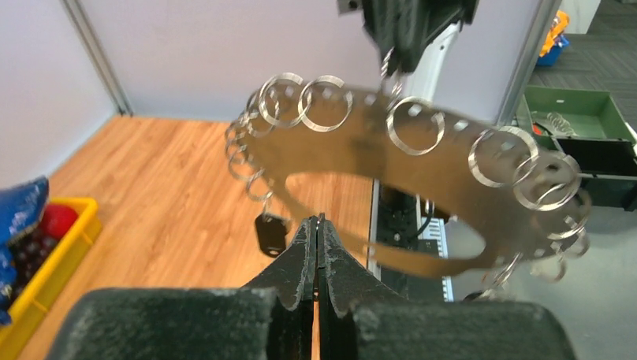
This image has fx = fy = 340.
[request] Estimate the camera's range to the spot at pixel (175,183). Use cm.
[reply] 71.8cm
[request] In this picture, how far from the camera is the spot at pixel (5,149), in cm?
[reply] 68.0cm
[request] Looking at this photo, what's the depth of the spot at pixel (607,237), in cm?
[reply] 57.2cm
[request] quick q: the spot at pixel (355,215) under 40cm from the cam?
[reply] no
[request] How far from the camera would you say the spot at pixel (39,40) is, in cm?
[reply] 73.2cm
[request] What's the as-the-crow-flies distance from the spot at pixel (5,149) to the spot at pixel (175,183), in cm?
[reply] 33.6cm
